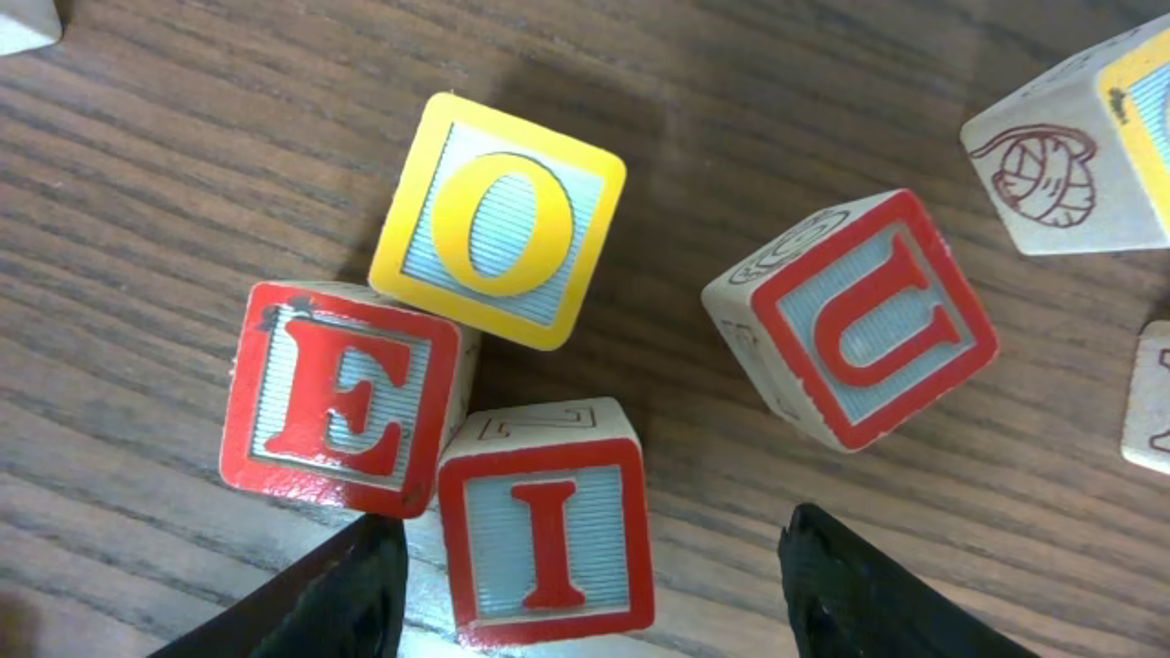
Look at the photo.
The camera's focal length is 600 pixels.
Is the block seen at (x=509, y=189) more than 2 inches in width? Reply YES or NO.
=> NO
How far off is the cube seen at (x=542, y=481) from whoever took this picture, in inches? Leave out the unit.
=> 3.4
